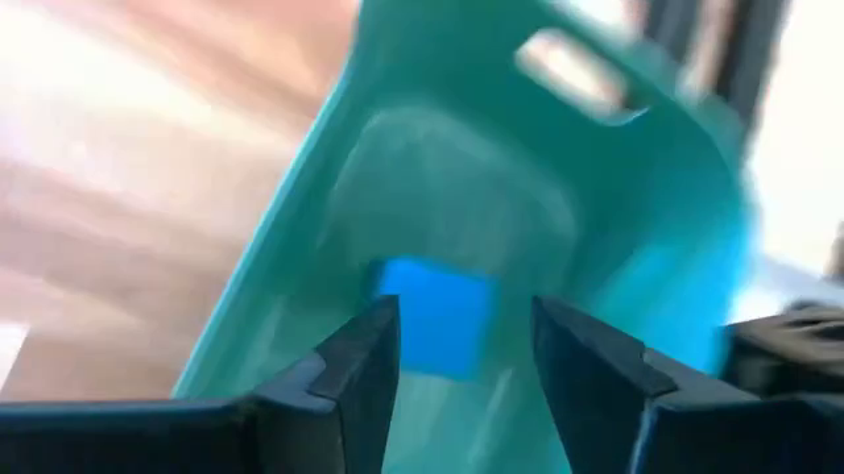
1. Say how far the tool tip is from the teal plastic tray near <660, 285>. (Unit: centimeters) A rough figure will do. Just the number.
11
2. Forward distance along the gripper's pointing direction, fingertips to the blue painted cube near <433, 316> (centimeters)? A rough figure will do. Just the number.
4
